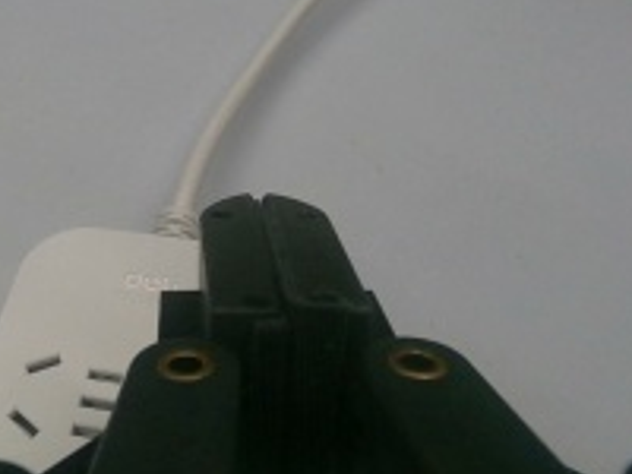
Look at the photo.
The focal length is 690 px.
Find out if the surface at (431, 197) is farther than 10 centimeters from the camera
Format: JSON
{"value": true}
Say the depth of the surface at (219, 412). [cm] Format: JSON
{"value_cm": 6.4}
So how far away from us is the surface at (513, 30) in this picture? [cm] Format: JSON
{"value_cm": 30.0}
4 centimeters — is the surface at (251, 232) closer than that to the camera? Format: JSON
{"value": false}
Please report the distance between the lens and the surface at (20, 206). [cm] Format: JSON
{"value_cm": 21.0}
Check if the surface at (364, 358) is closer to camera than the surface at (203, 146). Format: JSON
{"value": true}
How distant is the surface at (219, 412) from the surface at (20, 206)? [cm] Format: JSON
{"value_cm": 17.1}
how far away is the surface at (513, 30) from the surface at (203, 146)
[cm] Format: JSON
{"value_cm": 15.3}
